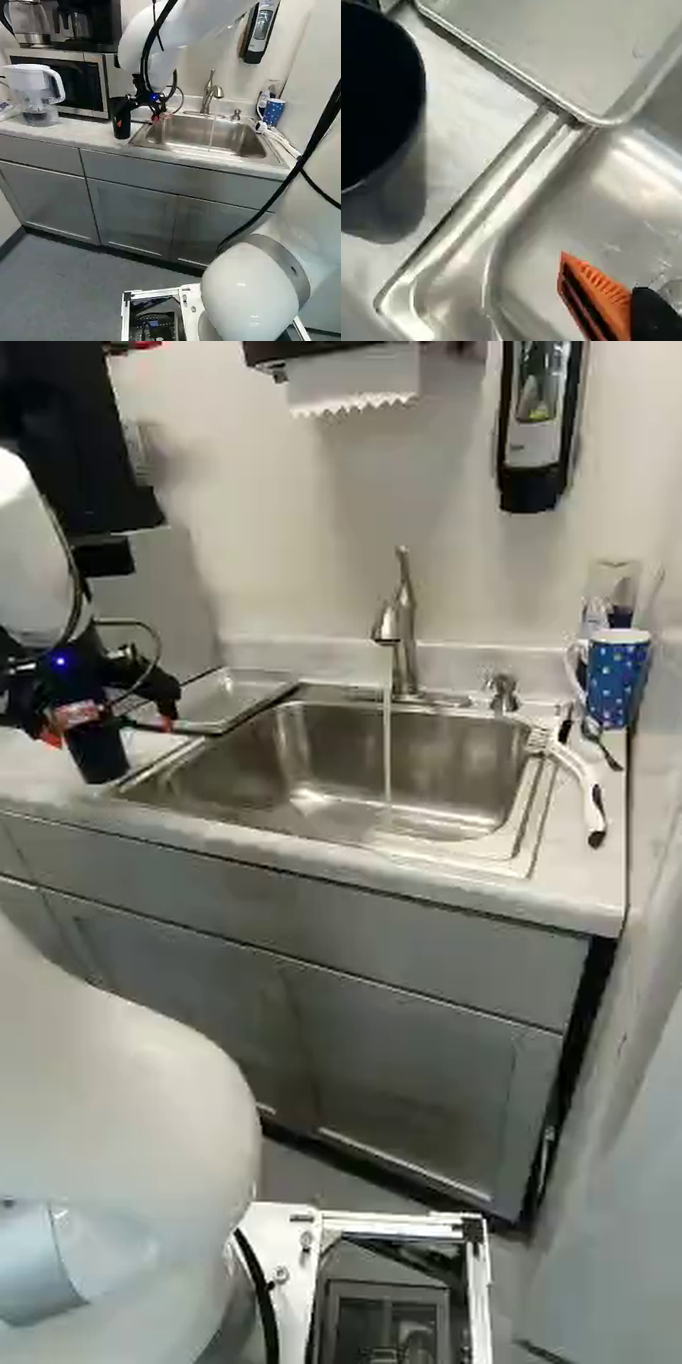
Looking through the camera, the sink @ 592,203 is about 52.4 centimetres away.
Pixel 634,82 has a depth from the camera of 33.4 centimetres.
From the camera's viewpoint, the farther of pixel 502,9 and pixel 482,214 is pixel 502,9.
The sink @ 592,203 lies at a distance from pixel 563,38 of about 26.1 centimetres.
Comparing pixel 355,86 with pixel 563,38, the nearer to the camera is pixel 355,86.
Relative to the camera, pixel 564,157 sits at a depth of 31.2 centimetres.
